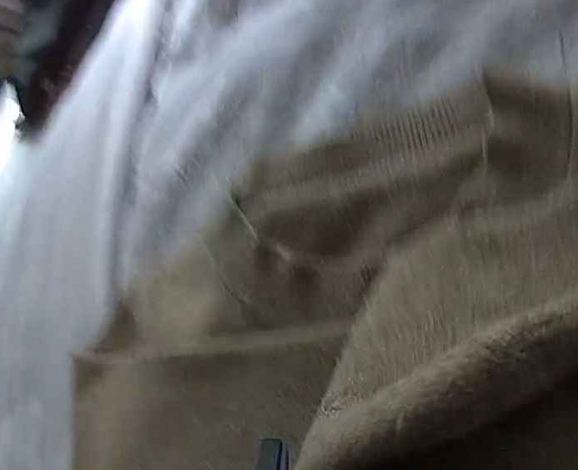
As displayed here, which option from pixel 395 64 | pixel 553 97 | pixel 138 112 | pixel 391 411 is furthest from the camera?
pixel 138 112

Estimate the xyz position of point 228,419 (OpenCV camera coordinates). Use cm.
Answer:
(-2.6, 7.6, 20.4)

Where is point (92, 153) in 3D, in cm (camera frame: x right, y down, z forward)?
(-19.0, -8.5, 47.8)

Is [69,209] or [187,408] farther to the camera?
[69,209]

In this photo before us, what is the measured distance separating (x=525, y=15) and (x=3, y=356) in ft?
1.917

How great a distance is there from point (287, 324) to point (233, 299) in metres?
0.032

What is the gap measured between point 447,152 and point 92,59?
55.0cm

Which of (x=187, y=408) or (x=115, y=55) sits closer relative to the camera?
(x=187, y=408)

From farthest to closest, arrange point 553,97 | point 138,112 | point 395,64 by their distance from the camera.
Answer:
point 138,112, point 395,64, point 553,97

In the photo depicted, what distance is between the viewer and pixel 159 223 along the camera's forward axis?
0.326m

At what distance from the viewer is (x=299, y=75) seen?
250 mm

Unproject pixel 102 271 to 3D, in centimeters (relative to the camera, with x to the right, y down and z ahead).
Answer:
(-14.4, 2.5, 38.1)

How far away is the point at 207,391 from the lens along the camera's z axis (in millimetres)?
216

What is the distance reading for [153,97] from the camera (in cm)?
42.3

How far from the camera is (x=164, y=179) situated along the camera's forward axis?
1.117ft

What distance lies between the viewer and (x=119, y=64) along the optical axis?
513 millimetres

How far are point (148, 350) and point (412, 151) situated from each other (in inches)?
6.63

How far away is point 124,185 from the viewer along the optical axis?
40.2 cm

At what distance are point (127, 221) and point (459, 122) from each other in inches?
10.77

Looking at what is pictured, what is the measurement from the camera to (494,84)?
0.166 meters

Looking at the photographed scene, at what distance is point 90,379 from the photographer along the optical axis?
30.2 centimetres

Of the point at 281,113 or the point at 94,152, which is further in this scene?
the point at 94,152

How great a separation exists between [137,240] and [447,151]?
0.240m
